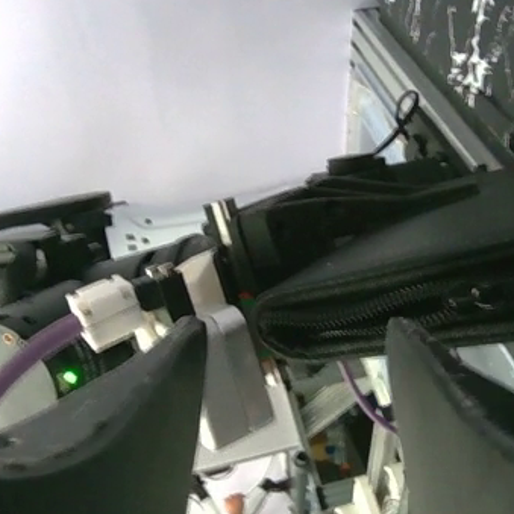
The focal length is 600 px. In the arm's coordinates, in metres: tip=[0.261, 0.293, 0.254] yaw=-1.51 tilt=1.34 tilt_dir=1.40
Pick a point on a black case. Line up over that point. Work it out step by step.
Black case: pixel (513, 261)
Spot straight below the gripper: (441, 288)
Error right in the picture ≈ 0.003 m
Error up in the picture ≈ 0.008 m
Picture right, in the arm's axes = (cos(yaw), sin(yaw)) = (cos(-1.51), sin(-1.51)) = (0.061, -0.998)
Picture up, in the arm's axes = (-sin(yaw), cos(yaw)) = (0.998, 0.061)
Move = error right · picture right + error up · picture up = 0.003 · (0.061, -0.998) + 0.008 · (0.998, 0.061) = (0.008, -0.003) m
Goal = tip + move = (0.261, 0.293) + (0.008, -0.003) = (0.269, 0.290) m
Length of the move = √(0.008² + (-0.003)²) = 0.009 m
Already lined up (within 0.02 m)? 0.009 < 0.02, so yes
